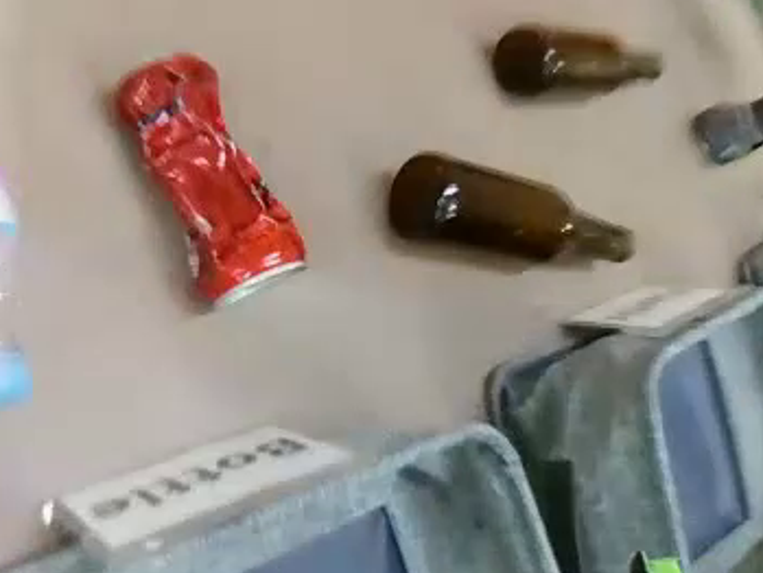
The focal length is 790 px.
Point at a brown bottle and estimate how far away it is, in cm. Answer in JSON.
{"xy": [442, 200], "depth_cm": 42.9}
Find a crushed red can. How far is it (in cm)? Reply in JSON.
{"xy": [243, 239], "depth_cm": 35.7}
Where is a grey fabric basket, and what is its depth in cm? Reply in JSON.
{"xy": [453, 495], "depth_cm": 41.7}
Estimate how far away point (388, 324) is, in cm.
45.0
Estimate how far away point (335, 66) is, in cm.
46.7
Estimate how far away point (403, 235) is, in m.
0.459
